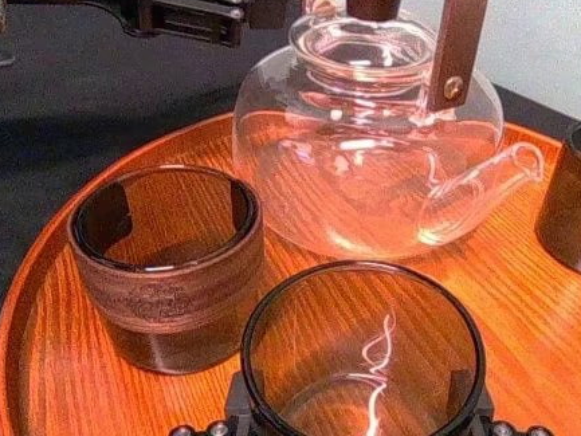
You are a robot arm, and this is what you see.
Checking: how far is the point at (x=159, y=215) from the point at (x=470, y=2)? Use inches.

6.1 inches

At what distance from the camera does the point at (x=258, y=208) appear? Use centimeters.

20.5 centimeters

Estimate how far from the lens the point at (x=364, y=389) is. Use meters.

0.189 meters

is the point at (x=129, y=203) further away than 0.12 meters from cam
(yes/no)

yes

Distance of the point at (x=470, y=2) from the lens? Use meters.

0.190 meters

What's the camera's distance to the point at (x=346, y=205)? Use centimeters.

23.6 centimeters

